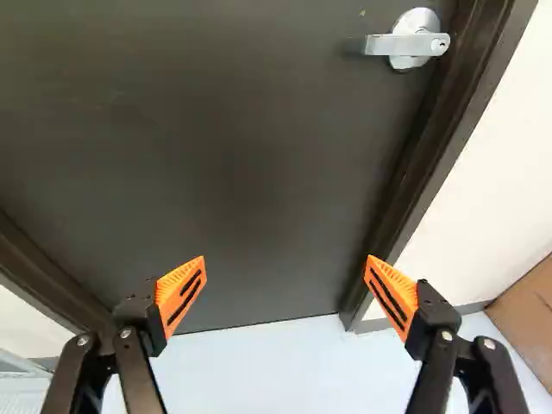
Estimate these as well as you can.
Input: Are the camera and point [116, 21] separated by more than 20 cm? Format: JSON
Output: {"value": true}
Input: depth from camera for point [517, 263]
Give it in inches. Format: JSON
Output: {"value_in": 28.8}
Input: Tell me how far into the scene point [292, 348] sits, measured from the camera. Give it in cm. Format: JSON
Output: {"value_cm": 81.5}
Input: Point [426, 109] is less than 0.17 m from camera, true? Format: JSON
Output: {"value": false}
